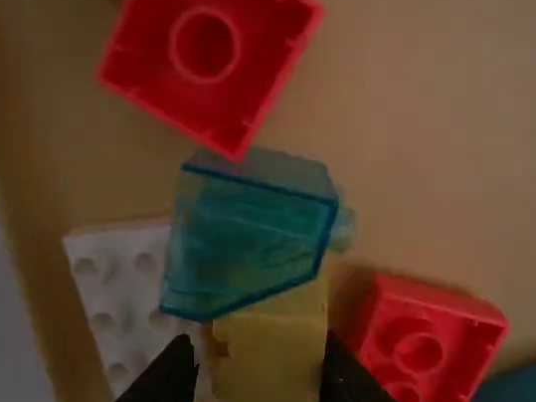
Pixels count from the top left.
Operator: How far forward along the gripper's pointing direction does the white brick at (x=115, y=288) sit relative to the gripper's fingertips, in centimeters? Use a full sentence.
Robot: The remaining forward travel before the fingers are even with the white brick at (x=115, y=288) is 2.0 centimeters.
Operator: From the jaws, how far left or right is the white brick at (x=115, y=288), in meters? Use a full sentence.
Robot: The lateral move that lines the hand up with the white brick at (x=115, y=288) is 0.040 meters left.
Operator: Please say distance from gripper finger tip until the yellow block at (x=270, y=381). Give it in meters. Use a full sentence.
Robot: The gap between the jaw tips and the yellow block at (x=270, y=381) is about 0.014 meters.
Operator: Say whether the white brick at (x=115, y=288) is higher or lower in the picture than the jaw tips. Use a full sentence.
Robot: The white brick at (x=115, y=288) is higher in the picture.
